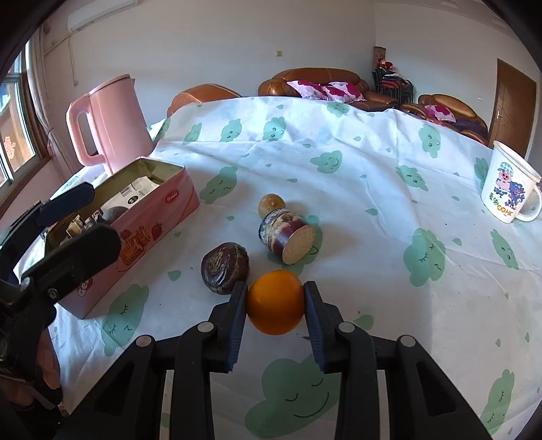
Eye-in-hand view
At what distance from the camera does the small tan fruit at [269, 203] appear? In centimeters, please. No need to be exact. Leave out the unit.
19
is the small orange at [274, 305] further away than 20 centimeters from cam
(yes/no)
No.
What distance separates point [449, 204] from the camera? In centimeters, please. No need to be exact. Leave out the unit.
19
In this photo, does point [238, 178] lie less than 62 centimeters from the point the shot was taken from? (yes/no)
Yes.
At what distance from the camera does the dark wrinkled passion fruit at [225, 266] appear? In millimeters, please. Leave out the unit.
132
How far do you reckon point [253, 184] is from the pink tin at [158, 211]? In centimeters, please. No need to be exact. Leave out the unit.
11
